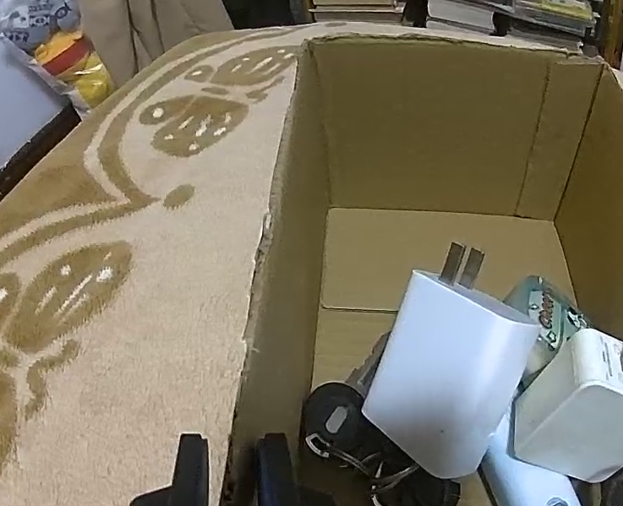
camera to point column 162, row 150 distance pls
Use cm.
38.6 centimeters

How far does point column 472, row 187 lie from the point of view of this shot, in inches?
10.7 inches

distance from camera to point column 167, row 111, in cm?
43.2 centimeters

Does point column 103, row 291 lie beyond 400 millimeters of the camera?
no

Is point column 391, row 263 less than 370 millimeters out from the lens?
yes

